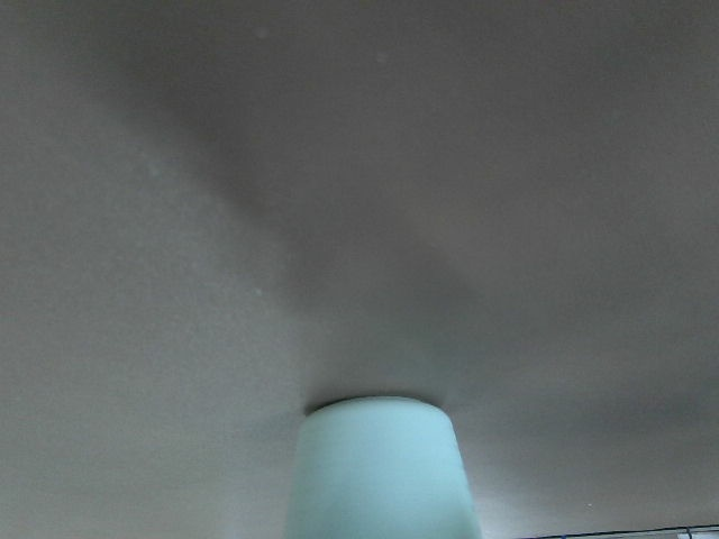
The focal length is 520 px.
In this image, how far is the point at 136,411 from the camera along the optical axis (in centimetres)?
19.3

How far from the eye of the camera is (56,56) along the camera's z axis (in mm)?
67

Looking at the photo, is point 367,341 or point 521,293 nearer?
point 521,293

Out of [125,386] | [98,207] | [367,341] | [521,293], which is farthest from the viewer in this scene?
[125,386]

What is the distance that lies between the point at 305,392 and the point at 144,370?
5.3 cm

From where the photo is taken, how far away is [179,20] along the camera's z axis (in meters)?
0.064

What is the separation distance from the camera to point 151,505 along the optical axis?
0.383 meters

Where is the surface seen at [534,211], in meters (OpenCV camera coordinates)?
(0.032, -0.011, 0.097)

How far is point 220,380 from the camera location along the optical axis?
0.167 metres

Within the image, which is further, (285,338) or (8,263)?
(285,338)

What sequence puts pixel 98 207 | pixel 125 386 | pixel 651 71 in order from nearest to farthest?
pixel 651 71 < pixel 98 207 < pixel 125 386

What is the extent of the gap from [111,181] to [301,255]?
0.037 metres

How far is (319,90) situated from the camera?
73 mm

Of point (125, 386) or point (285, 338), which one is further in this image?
point (125, 386)

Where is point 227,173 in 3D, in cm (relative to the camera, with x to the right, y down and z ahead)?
(-2.2, -1.6, 8.6)

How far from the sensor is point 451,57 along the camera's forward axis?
0.069 metres

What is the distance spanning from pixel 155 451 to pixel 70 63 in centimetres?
21.6

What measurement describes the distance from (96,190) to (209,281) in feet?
0.107

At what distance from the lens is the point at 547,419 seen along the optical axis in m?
0.214

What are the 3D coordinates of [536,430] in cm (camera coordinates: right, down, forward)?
(7.7, 6.9, 22.7)

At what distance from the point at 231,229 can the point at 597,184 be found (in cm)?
6.6

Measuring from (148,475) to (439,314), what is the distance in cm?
23.2

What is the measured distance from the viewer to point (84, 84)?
7.1cm
